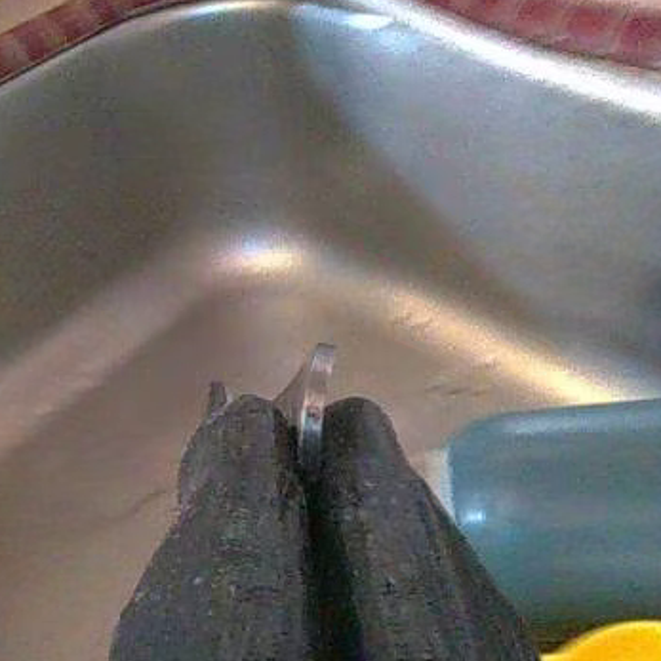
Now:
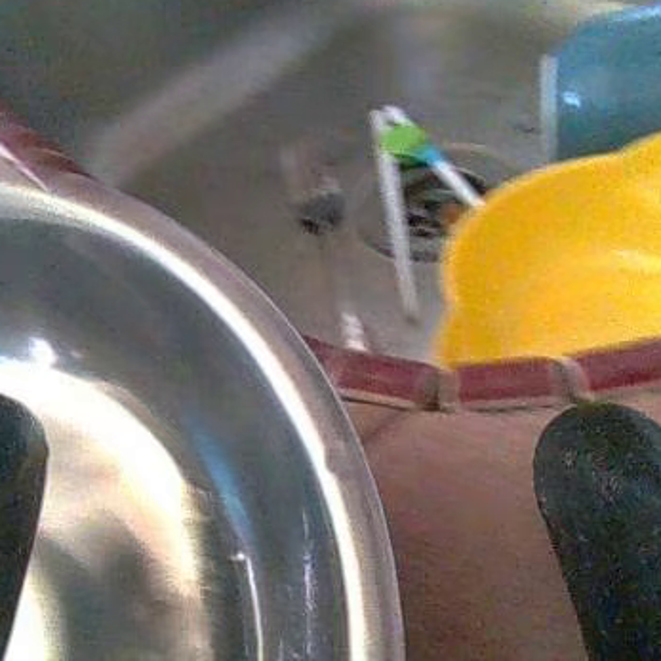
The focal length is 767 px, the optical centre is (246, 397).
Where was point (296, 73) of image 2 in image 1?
[138, 358]
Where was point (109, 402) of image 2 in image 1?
out of view
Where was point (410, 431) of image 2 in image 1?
out of view
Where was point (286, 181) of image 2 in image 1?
[128, 518]
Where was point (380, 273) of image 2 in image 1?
out of view
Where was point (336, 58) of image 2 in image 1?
[185, 340]
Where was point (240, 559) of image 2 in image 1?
out of view
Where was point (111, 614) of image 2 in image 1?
out of view
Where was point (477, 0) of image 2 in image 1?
[341, 291]
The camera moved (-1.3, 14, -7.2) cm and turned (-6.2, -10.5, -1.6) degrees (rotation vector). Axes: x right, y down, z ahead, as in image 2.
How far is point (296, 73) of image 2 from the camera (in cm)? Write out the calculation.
Same point in image 1: (138, 358)
Lens distortion: small
Without the rotation = (138, 358) rotated by (6.2, 10.5, 1.6) degrees = (281, 273)
Parallax in y = 273 − 73 = 200 px
Pixels from centre = 273 − 397 = -124 px
Depth = (focal length × move down − pixels from centre × move ahead) ÷ parallax = (767 × 14 − (-124) × (-7.2)) ÷ 200 = (10738 − 892.8) ÷ 200 = 9845.2 ÷ 200 = 49.2 cm
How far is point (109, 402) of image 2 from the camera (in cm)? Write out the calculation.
Same point in image 1: out of view, so can't triangulate
Depth by eye ≈ 13.4 cm
